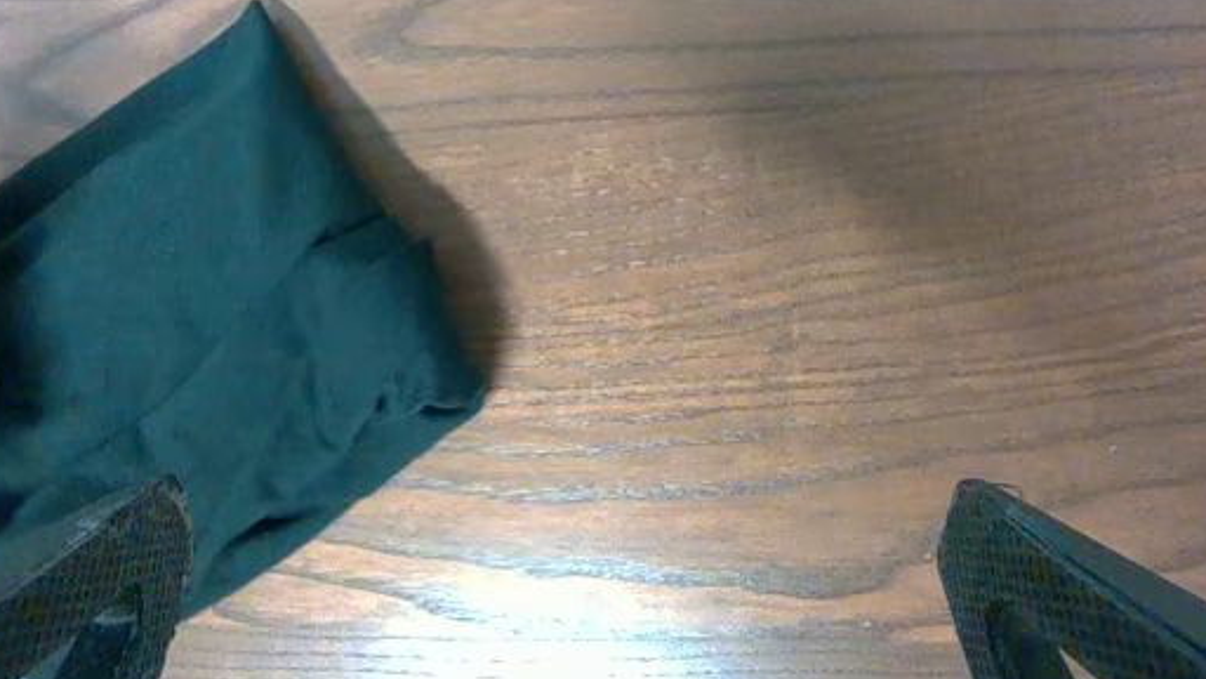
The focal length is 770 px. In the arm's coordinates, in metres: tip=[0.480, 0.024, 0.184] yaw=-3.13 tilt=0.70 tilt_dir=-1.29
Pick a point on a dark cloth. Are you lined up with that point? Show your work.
Dark cloth: at (184, 291)
Where the gripper would land, going straight down: (678, 482)
Gap right in the image ≈ -0.205 m
Gap up in the image ≈ 0.074 m
Image right, in the arm's axes = (cos(yaw), sin(yaw)) = (cos(-3.13), sin(-3.13)) = (-1.000, -0.012)
Image up, in the arm's axes = (-sin(yaw), cos(yaw)) = (0.012, -1.000)
Move = gap right · image right + gap up · image up = -0.205 · (-1.000, -0.012) + 0.074 · (0.012, -1.000) = (0.206, -0.072) m
New position = tip + move = (0.480, 0.024) + (0.206, -0.072) = (0.686, -0.048) m
Length of the move = √(0.206² + (-0.072)²) = 0.218 m
Lined up (within 0.02 m)? 0.218 ≥ 0.02, so no
